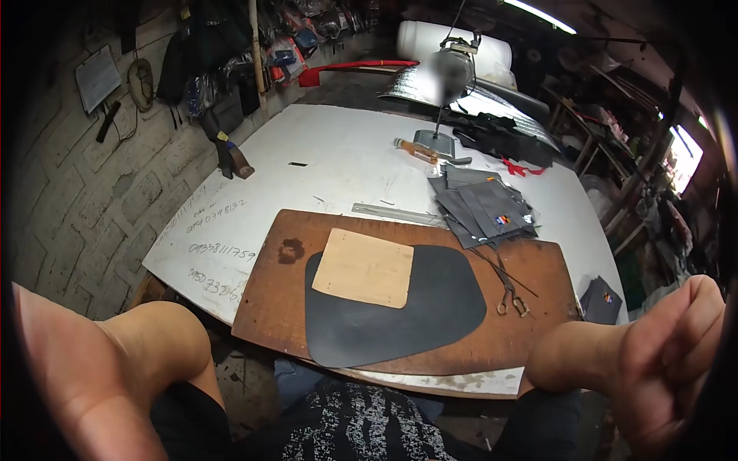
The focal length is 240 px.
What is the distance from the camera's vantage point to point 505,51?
4.632 feet

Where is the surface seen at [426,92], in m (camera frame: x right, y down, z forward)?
(0.336, -0.887, 1.259)

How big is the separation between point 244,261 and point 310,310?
24.9 centimetres

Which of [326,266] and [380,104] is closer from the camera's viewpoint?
[326,266]

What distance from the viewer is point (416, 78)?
4.272 feet

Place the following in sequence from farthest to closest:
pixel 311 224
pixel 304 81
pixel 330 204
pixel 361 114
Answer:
1. pixel 304 81
2. pixel 361 114
3. pixel 330 204
4. pixel 311 224

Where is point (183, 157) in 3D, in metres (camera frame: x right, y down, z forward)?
(-1.225, -0.507, 1.113)

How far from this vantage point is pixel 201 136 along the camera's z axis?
1140 millimetres

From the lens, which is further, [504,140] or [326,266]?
[504,140]

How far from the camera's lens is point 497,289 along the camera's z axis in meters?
0.536

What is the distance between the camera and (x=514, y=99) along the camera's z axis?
1228mm

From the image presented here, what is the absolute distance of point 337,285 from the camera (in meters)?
0.530

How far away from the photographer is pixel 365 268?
1.844 ft

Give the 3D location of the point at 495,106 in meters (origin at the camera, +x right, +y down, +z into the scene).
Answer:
(0.809, -0.845, 1.242)

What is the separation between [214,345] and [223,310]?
79.0 centimetres

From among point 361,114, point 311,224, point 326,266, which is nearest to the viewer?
point 326,266

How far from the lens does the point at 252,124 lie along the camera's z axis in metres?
1.680

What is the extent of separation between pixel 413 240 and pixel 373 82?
4.695ft

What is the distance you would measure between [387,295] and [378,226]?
207 millimetres

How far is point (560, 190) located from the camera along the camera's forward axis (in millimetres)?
856

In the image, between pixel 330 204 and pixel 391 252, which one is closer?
pixel 391 252

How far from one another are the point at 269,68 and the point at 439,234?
1549 mm

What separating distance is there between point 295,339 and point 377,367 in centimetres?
18.1
